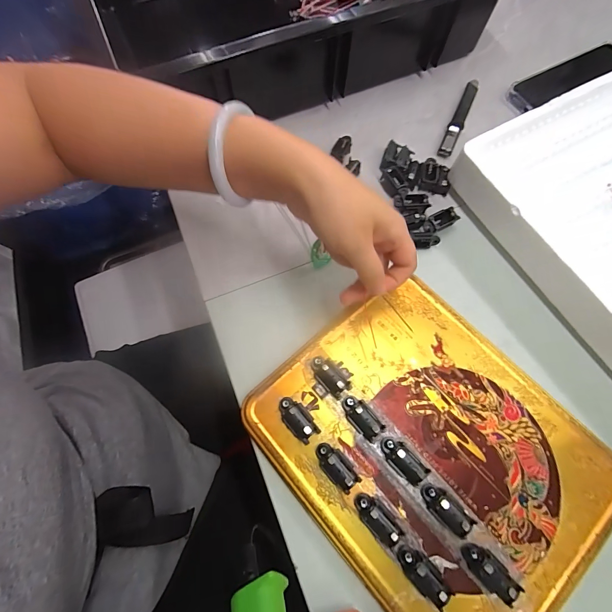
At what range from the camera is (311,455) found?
0.792 ft

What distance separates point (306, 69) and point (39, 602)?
1.654ft

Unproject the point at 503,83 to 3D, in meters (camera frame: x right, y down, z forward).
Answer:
(0.237, -0.267, 0.393)

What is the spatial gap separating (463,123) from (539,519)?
38.0cm

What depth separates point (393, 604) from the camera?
210 millimetres

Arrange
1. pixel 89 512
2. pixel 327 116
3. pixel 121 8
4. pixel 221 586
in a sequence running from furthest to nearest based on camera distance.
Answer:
pixel 121 8 > pixel 327 116 > pixel 221 586 > pixel 89 512

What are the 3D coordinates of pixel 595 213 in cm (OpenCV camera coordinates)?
(26.0, -8.2, 29.2)

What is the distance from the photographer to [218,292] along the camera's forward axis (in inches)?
11.98

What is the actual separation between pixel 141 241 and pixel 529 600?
1035mm

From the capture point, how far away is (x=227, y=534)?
13.97 inches

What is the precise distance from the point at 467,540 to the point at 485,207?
10.60 inches

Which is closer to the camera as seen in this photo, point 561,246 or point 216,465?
point 561,246

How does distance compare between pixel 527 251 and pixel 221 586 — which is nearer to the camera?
pixel 527 251

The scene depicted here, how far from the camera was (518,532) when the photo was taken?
22.4cm

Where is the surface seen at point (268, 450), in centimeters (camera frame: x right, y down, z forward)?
(-2.8, 10.8, 24.4)

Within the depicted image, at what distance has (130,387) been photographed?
0.377m

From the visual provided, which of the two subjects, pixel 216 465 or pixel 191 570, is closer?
pixel 191 570

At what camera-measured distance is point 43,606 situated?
0.187 metres

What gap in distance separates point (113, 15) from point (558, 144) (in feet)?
1.910

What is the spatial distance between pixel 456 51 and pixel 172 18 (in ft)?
1.315

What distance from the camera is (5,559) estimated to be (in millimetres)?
178

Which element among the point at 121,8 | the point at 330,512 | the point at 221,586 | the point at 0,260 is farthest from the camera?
the point at 0,260

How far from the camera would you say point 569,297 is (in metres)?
0.276
